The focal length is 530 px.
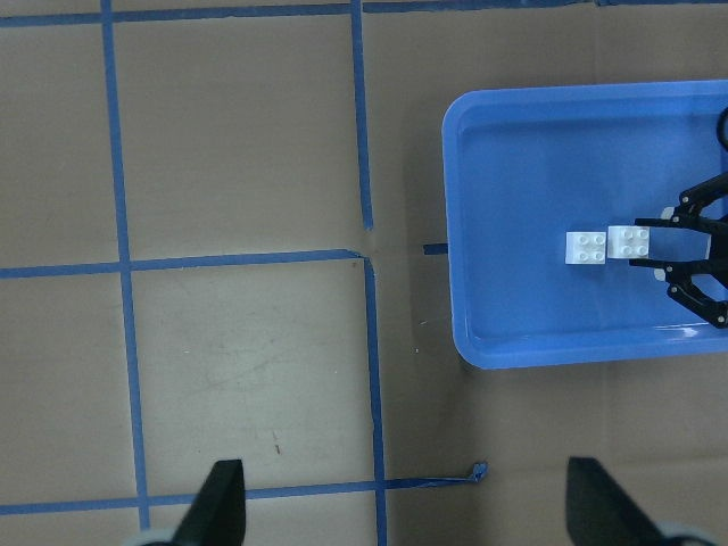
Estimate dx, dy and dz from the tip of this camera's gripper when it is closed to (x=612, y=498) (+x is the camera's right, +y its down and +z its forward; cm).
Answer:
(4.4, -0.6, -3.9)

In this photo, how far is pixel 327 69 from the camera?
20.42 inches

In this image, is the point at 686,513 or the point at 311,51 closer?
the point at 311,51

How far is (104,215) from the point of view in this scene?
51.7 centimetres

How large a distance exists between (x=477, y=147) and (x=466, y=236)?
89 millimetres

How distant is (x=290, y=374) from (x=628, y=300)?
35.4 cm

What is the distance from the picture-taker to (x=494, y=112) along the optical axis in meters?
0.509

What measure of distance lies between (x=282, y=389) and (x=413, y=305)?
157 millimetres

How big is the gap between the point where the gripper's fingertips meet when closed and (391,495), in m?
0.420

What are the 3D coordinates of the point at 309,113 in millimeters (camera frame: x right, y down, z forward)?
(-56, -160, 520)

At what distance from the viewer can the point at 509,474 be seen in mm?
548

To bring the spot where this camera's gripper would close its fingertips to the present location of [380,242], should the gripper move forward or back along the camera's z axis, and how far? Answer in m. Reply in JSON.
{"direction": "forward", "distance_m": 0.370}

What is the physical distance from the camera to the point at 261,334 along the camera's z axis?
530mm

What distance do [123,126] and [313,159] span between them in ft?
0.613

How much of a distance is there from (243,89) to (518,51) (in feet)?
0.900

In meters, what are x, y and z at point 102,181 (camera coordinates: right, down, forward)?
(-0.258, -0.092, 0.515)

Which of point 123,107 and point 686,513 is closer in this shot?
point 123,107

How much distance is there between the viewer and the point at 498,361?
0.511 meters

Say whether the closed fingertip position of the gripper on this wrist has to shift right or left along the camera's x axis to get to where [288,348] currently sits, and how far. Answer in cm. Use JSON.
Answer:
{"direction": "left", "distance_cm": 9.2}

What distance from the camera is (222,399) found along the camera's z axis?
0.532m

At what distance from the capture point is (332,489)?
0.541 meters

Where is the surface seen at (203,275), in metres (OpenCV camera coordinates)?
(-0.163, 0.001, 0.524)

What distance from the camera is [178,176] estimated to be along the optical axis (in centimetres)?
51.8

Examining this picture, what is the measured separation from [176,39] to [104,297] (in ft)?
0.860

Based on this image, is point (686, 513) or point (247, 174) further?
point (686, 513)
